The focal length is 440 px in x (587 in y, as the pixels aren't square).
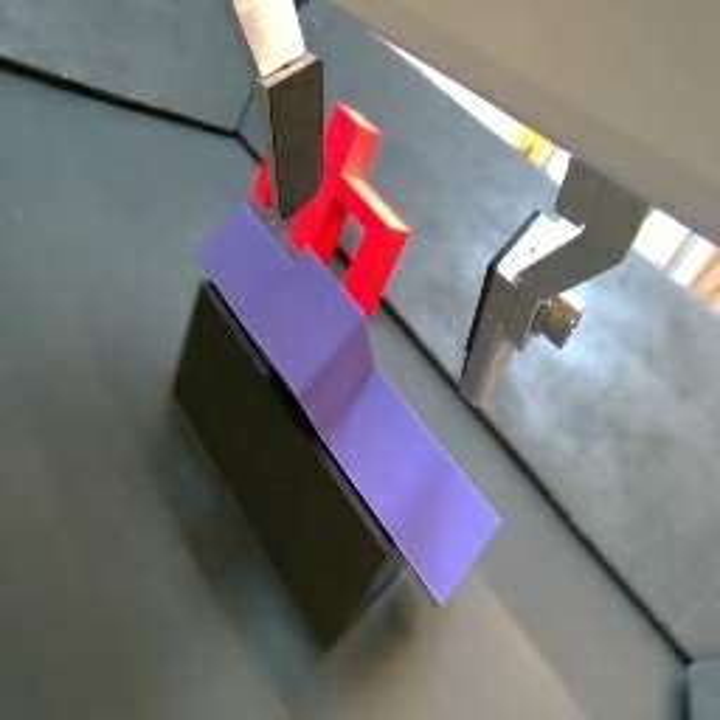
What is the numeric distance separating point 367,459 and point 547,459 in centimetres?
23.7

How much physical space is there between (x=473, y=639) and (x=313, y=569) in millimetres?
96

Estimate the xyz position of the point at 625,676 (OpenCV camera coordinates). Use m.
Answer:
(0.161, 0.138, 0.256)

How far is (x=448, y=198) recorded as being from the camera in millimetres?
443

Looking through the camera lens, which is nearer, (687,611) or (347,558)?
(347,558)

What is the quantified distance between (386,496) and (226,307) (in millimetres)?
94

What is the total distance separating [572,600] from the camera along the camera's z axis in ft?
0.909

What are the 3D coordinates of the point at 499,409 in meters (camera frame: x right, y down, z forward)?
(0.122, 0.029, 0.364)

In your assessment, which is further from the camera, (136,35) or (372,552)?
(136,35)

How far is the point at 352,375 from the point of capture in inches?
6.33

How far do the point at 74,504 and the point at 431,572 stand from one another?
0.129m

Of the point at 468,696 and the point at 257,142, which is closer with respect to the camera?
the point at 468,696

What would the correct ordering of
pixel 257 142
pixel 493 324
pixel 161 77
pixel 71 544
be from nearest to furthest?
pixel 493 324, pixel 71 544, pixel 161 77, pixel 257 142

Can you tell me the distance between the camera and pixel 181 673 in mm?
142

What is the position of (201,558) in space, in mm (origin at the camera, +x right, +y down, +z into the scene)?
(-58, 57, 171)

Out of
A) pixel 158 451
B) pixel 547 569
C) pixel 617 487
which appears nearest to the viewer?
pixel 158 451

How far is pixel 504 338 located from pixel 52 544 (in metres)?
0.153

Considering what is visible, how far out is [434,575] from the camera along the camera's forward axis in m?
0.148

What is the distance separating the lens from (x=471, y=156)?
457mm

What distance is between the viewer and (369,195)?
14.36 inches

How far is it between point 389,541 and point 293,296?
0.236ft

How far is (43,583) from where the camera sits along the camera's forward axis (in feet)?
0.455

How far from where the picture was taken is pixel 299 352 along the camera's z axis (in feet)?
0.470
